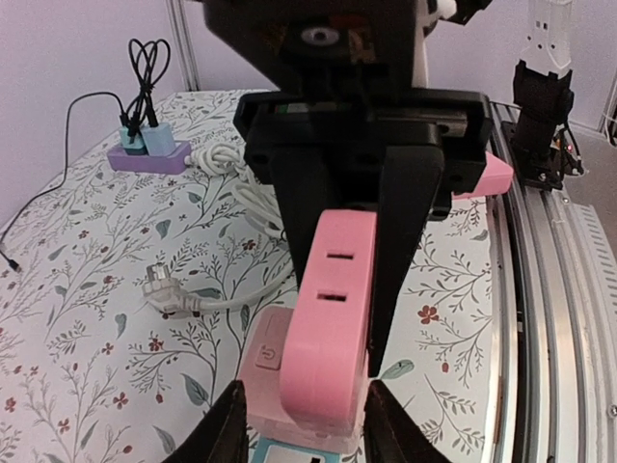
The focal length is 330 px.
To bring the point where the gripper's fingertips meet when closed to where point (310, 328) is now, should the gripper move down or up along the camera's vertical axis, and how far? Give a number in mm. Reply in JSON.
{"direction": "up", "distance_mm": 30}

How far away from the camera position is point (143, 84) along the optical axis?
380 millimetres

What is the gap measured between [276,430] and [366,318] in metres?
0.10

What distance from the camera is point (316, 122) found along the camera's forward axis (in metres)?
0.11

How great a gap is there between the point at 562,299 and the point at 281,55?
0.33 m

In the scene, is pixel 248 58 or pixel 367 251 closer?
pixel 248 58

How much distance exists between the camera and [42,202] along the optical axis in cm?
44.0

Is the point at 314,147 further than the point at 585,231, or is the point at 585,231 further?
the point at 585,231

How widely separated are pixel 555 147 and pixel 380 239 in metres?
0.50

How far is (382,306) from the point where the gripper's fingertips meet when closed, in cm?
3.8

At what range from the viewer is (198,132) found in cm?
54.9

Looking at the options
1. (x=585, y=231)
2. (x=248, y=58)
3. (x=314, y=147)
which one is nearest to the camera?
(x=248, y=58)

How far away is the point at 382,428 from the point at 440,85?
69.7 centimetres

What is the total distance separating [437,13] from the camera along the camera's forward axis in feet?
0.24

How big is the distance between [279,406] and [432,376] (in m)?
0.14

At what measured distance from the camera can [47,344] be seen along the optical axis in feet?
0.80

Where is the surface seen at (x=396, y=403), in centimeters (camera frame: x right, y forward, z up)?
(2.5, 7.7, -4.7)

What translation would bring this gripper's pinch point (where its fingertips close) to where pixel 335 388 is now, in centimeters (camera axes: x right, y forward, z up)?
(0.6, -2.7, 1.8)

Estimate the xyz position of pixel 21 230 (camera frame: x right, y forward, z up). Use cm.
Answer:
(-45.1, 39.0, -0.5)

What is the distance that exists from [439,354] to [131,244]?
33.5cm

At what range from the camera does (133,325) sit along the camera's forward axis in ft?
0.86

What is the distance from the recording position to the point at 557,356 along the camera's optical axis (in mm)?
203

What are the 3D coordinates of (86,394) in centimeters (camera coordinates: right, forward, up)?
(-18.5, 21.1, -14.1)

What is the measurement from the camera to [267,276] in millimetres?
299

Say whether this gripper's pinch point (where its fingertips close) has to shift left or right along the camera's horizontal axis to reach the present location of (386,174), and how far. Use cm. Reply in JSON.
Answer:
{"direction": "right", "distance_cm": 2.5}

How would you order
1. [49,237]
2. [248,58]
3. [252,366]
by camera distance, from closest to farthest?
[248,58]
[252,366]
[49,237]

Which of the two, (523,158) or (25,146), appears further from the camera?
(25,146)
